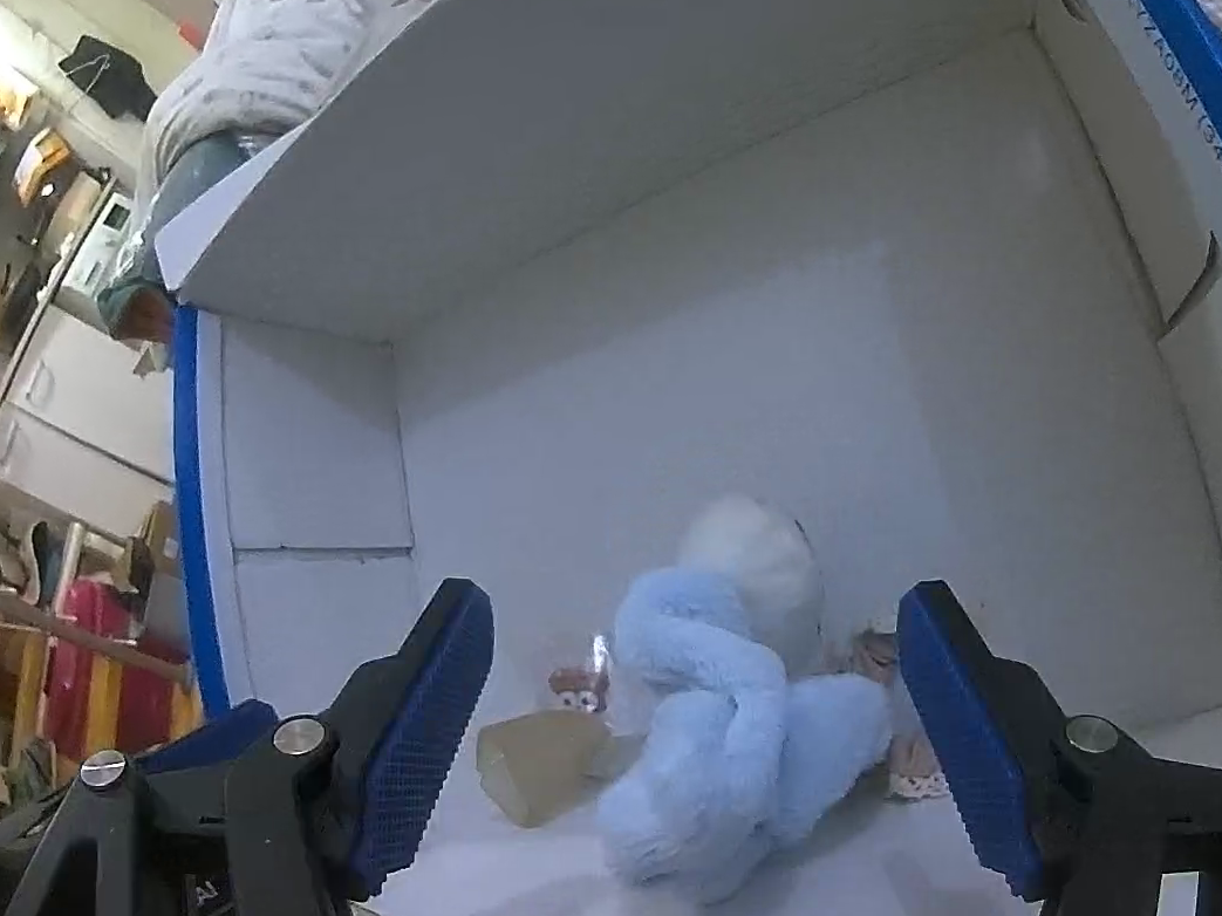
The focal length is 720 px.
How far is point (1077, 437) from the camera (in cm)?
18.0
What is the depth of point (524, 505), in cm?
28.6
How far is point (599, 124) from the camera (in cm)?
21.8
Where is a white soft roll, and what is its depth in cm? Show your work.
Position in the image: (741, 539)
Edge pixels: (704, 510), (819, 623)
Apparent size = √((819 - 704)² + (623 - 510)²) = 161 px
Real size ≈ 4.3 cm
Distance from the camera = focal length × real size / apparent size = 720 × 4.3 / 161 = 19.2 cm
